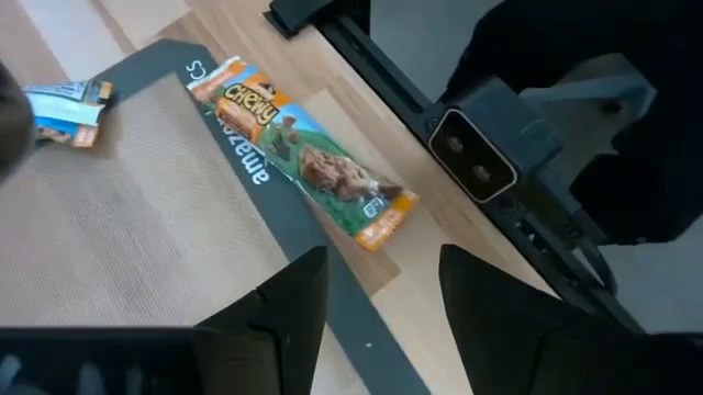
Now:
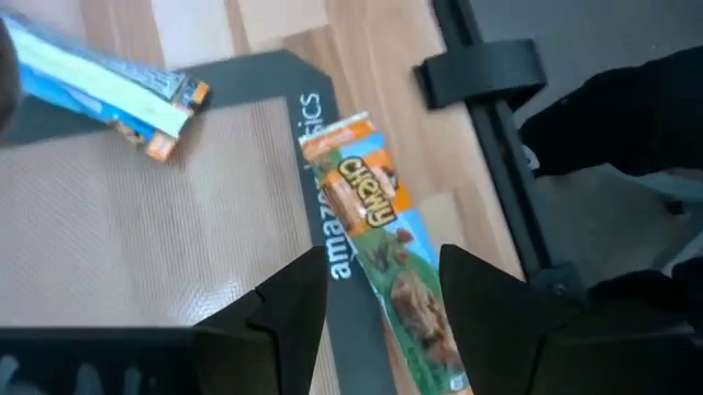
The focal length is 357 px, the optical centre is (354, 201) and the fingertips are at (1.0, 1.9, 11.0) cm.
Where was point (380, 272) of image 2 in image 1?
[286, 160]
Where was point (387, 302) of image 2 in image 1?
[300, 180]
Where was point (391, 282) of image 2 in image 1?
[297, 163]
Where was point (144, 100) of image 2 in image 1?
[59, 105]
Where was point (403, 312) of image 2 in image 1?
[313, 179]
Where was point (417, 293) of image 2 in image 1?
[315, 158]
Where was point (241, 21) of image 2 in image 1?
[122, 32]
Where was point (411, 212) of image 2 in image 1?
[291, 105]
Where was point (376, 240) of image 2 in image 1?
[270, 134]
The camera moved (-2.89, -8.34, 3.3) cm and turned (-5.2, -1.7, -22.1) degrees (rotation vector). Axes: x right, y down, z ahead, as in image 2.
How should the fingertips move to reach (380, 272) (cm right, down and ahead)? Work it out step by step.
In image 1: (286, 160)
Lens distortion: small
With the camera's turn undone = (286, 160) rotated by (5.2, 1.7, 22.1) degrees = (322, 107)
Disparity in y = 107 - 272 = -165 px
Pixels from centre = 107 - 201 = -94 px
Depth = (focal length * move down - pixels from centre * move ahead) / disparity = (357 * (-8.34) - (-94) * 3.3) / (-165) = (-2977.38 - (-310.2)) / (-165) = -2667.18 / (-165) = 16.2 cm
Right of the camera = (x - centre x) * depth / focal length = (380 - 354) * 16.2 / 357 = 1.2 cm
Down from the camera = (y - centre y) * depth / focal length = (272 - 201) * 16.2 / 357 = 3.2 cm
From the fingertips = (right, down, depth) - fingertips = (1.2, 3.2, 16.2) - (1.0, 1.9, 11.0) = (0.2, 1.3, 5.2) cm
Between the fingers? no
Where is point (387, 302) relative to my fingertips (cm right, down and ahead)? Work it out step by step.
In image 1: (300, 180)
Lens distortion: small
With the camera's turn undone = (300, 180) rotated by (5.2, 1.7, 22.1) degrees = (328, 131)
Disparity in y = 131 - 302 = -171 px
Pixels from centre = 131 - 201 = -70 px
Depth = (focal length * move down - pixels from centre * move ahead) / disparity = (357 * (-8.34) - (-70) * 3.3) / (-171) = (-2977.38 - (-231)) / (-171) = -2746.38 / (-171) = 16.1 cm
Right of the camera = (x - centre x) * depth / focal length = (387 - 354) * 16.1 / 357 = 1.5 cm
Down from the camera = (y - centre y) * depth / focal length = (302 - 201) * 16.1 / 357 = 4.6 cm
From the fingertips = (right, down, depth) - fingertips = (1.5, 4.6, 16.1) - (1.0, 1.9, 11.0) = (0.5, 2.7, 5.1) cm
Between the fingers? no
